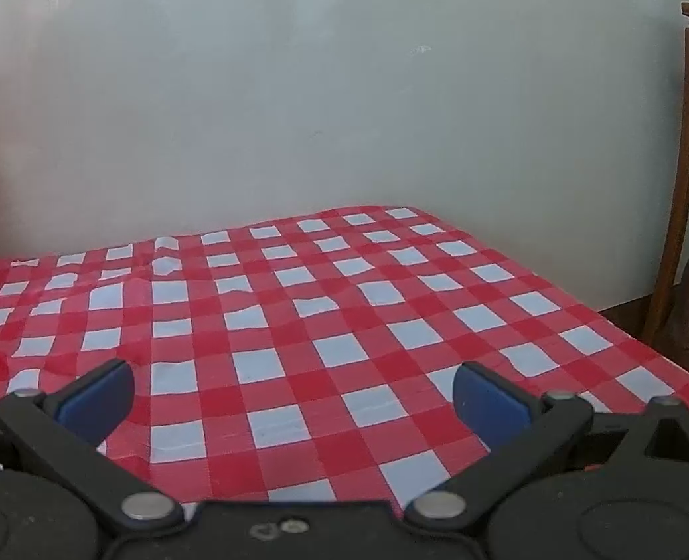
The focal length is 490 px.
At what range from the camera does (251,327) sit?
0.355 m

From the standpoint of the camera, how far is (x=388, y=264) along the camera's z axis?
1.472 ft

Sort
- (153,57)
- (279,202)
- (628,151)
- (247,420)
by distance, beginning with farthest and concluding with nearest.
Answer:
1. (628,151)
2. (279,202)
3. (153,57)
4. (247,420)

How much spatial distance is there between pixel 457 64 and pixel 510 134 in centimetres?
13.0

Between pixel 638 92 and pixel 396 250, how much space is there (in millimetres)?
601

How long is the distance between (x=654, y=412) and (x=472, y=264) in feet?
1.226

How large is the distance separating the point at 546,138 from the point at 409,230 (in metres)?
0.312

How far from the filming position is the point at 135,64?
45.8 cm

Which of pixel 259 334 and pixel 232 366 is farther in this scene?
pixel 259 334

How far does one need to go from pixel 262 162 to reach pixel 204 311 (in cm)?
23.6

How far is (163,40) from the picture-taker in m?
0.460

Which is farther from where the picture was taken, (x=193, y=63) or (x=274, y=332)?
(x=193, y=63)

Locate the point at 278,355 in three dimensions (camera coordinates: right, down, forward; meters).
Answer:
(-0.043, 0.049, 0.321)

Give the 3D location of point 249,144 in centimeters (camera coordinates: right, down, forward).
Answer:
(-10.6, -15.2, 53.6)

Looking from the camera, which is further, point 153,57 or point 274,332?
point 153,57

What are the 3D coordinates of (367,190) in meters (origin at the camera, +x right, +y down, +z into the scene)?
(0.029, -0.109, 0.606)

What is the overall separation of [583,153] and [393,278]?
0.486 meters

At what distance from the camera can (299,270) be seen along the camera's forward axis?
0.442 m

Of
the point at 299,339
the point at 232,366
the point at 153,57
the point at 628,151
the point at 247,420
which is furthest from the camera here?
the point at 628,151

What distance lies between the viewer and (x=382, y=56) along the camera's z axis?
54.7cm

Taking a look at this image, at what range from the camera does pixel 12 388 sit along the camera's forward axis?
0.270m

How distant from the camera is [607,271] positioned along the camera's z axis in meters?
0.826

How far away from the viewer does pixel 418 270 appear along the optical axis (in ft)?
1.430
